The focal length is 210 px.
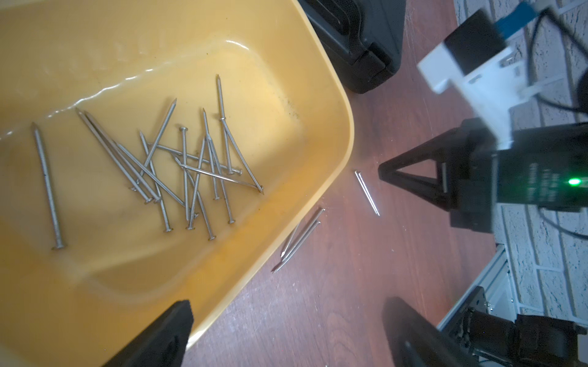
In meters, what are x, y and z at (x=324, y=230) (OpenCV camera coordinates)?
(0.042, 0.047, 0.246)

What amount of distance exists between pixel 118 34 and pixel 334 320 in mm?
311

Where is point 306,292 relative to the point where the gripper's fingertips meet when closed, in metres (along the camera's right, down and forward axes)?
(0.018, 0.057, 0.132)

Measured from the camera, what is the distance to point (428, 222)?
37.1cm

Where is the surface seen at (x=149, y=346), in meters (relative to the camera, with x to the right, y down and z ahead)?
(-0.045, 0.048, 0.067)

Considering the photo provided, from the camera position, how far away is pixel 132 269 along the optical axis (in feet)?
0.490

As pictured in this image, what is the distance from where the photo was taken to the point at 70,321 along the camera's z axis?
4.46 inches

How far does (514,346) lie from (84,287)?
1.838 feet

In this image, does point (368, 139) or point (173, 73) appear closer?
point (173, 73)

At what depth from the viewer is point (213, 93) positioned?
19.0cm

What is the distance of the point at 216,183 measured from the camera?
0.184 metres

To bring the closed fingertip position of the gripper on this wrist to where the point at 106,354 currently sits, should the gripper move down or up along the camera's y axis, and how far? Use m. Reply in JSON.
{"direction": "down", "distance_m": 0.032}

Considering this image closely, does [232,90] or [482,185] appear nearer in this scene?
[482,185]

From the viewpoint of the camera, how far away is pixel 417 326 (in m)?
0.072

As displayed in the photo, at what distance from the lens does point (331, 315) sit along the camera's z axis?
243 millimetres

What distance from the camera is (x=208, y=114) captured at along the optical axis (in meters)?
0.186

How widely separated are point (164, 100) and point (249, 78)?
0.083 meters

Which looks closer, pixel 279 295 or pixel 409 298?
pixel 279 295

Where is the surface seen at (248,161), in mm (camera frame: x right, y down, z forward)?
(-40, -25, 202)

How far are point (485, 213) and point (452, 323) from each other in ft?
1.097

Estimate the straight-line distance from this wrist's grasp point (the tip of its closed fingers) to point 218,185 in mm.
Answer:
123

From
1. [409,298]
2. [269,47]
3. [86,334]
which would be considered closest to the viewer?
[86,334]

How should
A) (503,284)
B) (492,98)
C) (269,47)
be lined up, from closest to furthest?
(492,98)
(269,47)
(503,284)

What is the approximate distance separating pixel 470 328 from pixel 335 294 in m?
0.337

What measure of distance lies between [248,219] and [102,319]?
0.112 metres

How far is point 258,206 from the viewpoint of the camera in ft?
0.658

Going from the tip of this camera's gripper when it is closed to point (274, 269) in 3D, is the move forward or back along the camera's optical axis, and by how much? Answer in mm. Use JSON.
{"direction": "forward", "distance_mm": 114}
